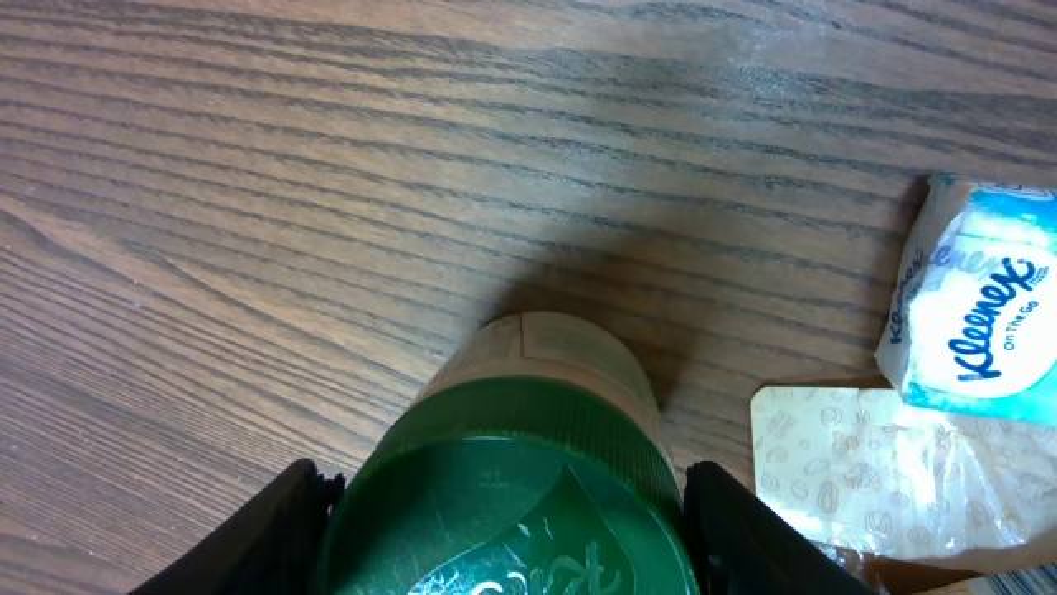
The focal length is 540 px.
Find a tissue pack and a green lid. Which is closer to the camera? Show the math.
Tissue pack: at (966, 349), depth ~ 11.8 cm
Green lid: at (512, 496), depth ~ 7.6 cm
Depths: 7.6 < 11.8
Answer: green lid
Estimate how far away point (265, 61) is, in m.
0.16
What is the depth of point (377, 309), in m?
0.18
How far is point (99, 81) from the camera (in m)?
0.18
